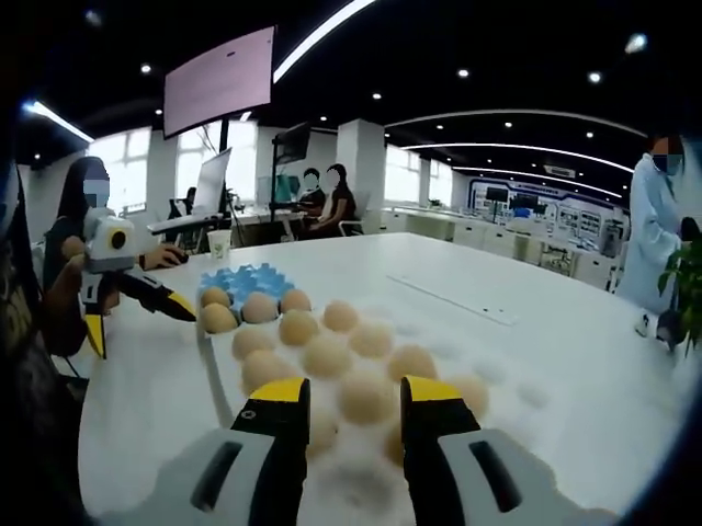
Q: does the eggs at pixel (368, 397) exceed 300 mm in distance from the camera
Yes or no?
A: No
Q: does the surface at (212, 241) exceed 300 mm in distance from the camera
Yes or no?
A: Yes
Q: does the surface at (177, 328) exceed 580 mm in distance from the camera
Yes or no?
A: No
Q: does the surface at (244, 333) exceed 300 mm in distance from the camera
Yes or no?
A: No
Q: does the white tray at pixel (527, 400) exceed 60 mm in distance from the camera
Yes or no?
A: Yes
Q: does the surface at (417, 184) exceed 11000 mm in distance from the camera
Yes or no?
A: No
